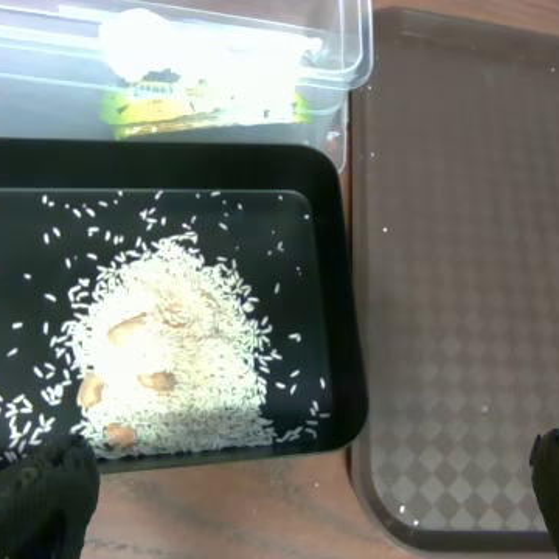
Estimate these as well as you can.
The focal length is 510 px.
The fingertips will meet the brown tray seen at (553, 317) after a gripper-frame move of 17.0 cm to the right, 10.6 cm down and 23.6 cm forward.
